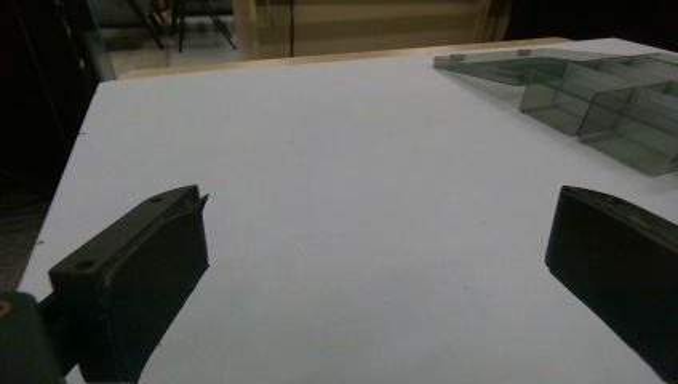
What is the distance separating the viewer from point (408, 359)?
5.43 inches

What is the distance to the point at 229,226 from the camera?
0.20 m

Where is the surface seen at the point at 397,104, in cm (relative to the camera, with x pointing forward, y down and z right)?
(33.7, -8.5, 5.6)

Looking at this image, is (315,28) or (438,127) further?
(315,28)

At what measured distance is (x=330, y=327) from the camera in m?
0.15

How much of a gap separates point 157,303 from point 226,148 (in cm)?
20.8

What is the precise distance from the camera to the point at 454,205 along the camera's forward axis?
0.22 metres

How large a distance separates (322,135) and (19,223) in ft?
4.46

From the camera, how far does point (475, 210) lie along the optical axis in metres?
0.21

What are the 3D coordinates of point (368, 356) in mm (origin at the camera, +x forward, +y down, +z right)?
(139, 66, 12)

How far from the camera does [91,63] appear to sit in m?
1.22

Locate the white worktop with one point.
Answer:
(336, 160)

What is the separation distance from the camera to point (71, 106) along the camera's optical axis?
1.15 m

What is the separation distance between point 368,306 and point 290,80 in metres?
0.29

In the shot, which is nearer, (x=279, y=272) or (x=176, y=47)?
(x=279, y=272)

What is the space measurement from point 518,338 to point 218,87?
0.34 meters

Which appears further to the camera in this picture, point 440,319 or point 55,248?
point 55,248

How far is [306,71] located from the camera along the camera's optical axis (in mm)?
407
